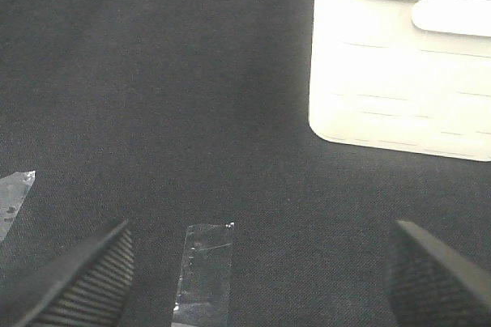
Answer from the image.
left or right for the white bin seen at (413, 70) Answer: Right.
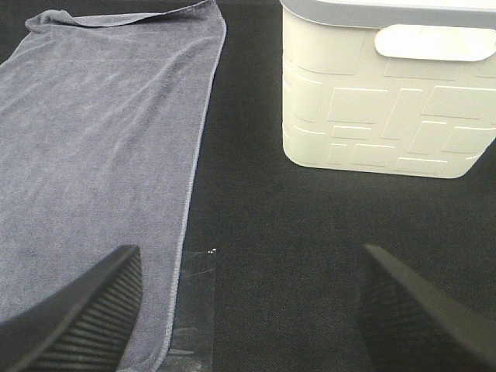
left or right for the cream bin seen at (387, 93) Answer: Right.
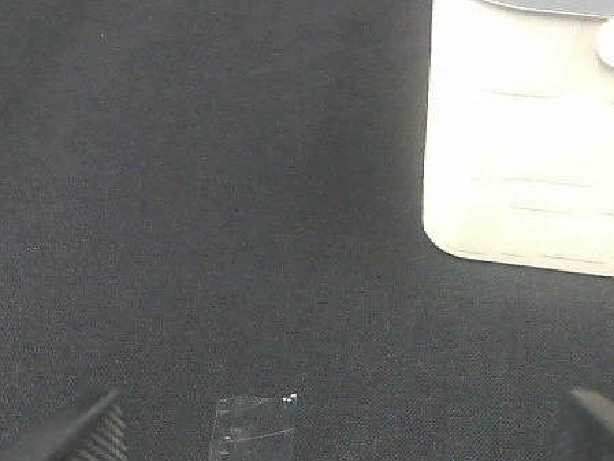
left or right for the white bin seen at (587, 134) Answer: Right.
